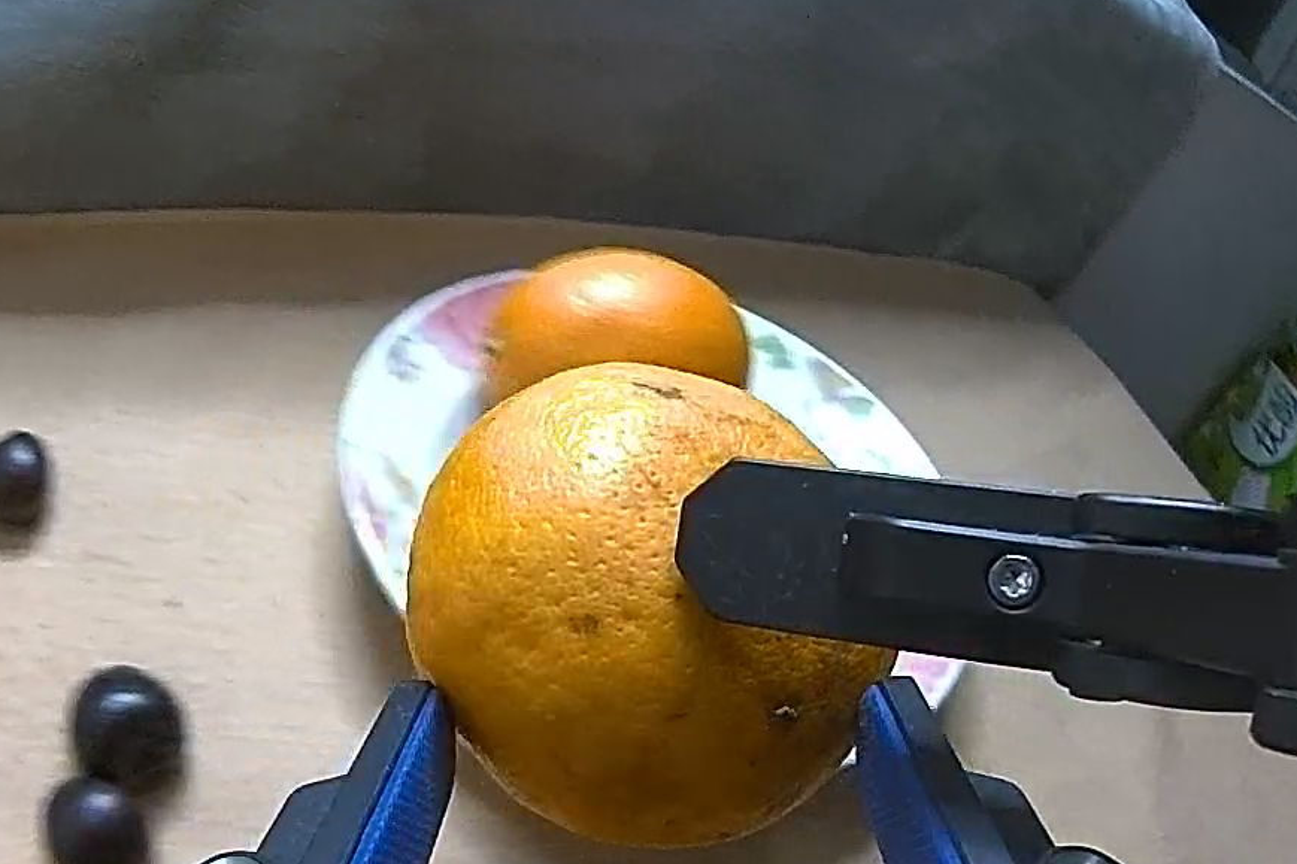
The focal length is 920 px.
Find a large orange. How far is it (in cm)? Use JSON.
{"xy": [638, 718], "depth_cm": 10.7}
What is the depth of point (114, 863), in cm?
14.1
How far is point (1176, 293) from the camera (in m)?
0.561
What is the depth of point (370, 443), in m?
0.219
